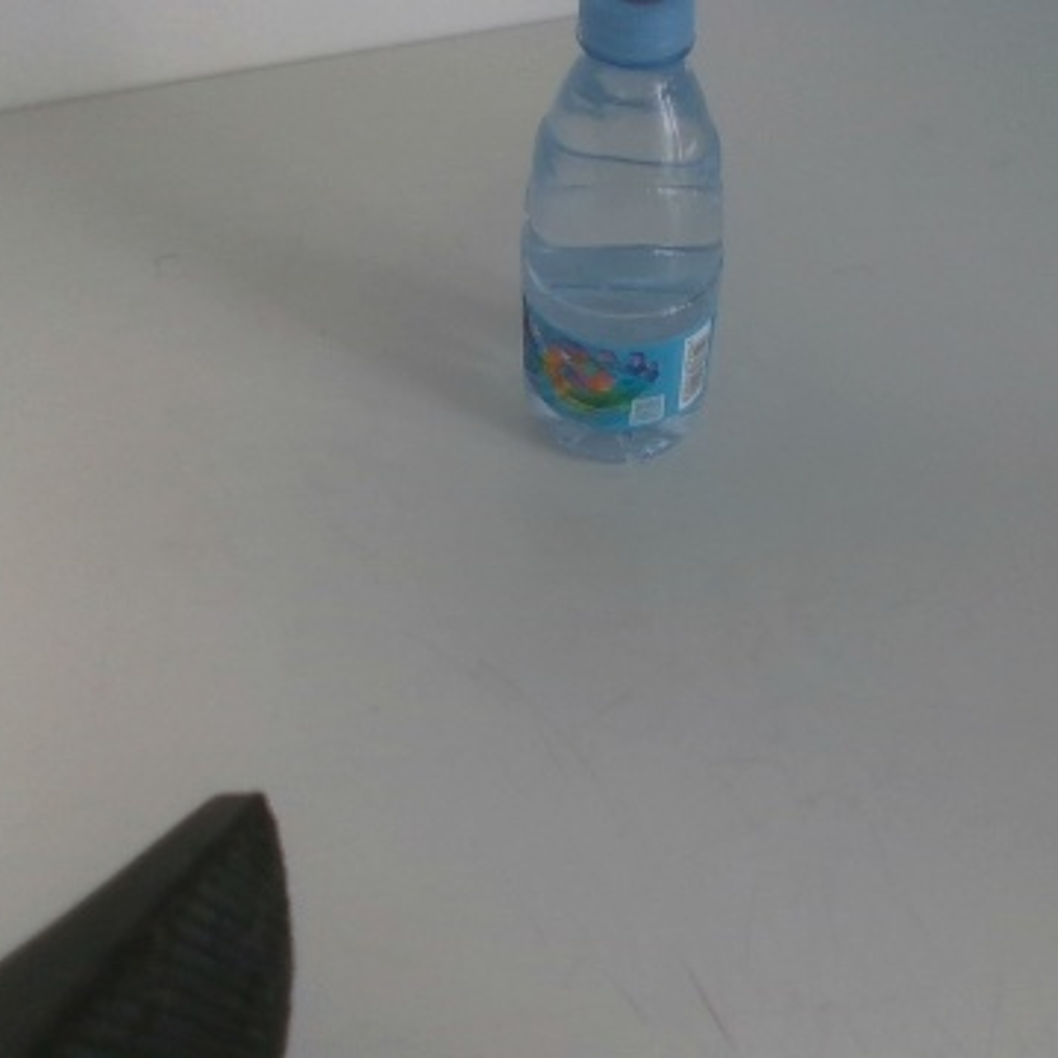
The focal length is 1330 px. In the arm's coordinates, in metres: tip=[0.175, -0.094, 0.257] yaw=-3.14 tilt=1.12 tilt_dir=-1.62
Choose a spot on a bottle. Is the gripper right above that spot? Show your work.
Bottle: pixel (624, 292)
Going straight down, the gripper lands: below the image
Gap right in the image ~ 0.000 m
Gap up in the image ~ 0.274 m
Image right, in the arm's axes = (cos(yaw), sin(yaw)) = (cos(-3.14), sin(-3.14)) = (-1.000, -0.002)
Image up, in the arm's axes = (-sin(yaw), cos(yaw)) = (0.002, -1.000)
Move = gap right * image right + gap up * image up = 0.000 * (-1.000, -0.002) + 0.274 * (0.002, -1.000) = (0.001, -0.274) m
New position = tip + move = (0.175, -0.094) + (0.001, -0.274) = (0.176, -0.368) m
Length of the move = sqrt(0.001**2 + (-0.274)**2) = 0.274 m
Lined up (within 0.02 m)? 0.274 >= 0.02, so no
